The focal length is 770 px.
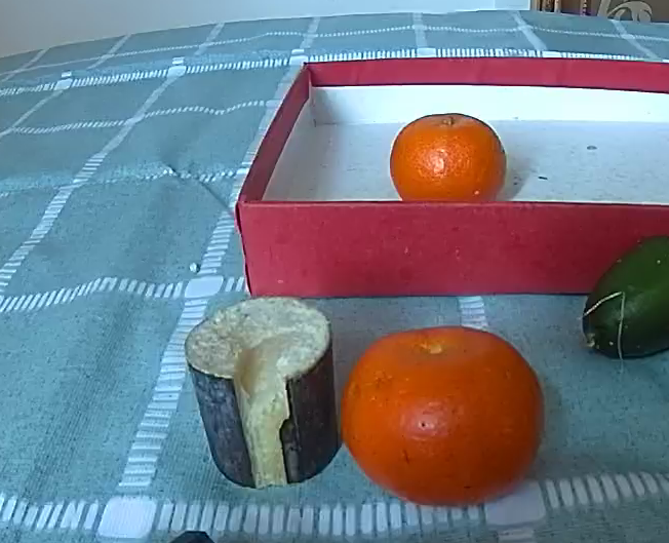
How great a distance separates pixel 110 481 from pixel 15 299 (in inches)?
4.56

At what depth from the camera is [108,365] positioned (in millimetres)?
223

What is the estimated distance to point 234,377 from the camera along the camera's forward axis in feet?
0.538

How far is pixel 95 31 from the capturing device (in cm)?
85.9

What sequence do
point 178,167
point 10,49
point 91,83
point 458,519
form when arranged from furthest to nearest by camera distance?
point 10,49, point 91,83, point 178,167, point 458,519

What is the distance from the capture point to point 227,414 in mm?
167

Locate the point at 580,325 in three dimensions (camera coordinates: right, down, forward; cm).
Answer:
(7.4, 1.6, 22.3)

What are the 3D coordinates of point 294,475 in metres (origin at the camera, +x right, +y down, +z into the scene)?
(-0.010, 0.047, 0.174)

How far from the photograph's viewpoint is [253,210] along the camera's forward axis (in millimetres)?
230

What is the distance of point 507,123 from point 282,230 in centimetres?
18.9

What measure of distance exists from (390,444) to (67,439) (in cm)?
9.5

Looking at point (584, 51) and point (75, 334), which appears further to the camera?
point (584, 51)

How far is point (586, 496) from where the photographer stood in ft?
0.525

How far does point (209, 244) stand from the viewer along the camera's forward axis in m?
0.287

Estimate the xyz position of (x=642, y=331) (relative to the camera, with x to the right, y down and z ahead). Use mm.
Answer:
(84, 15, 197)

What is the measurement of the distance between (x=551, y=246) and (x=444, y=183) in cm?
5.7

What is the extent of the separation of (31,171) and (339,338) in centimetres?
23.5

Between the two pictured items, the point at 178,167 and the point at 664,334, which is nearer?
the point at 664,334

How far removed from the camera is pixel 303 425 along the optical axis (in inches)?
6.63

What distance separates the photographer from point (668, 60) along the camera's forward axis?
531 millimetres

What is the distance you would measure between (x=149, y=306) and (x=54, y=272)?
0.054m

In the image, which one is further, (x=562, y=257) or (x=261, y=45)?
(x=261, y=45)

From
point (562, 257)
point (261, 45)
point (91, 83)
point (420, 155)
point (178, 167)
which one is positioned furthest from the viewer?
point (261, 45)
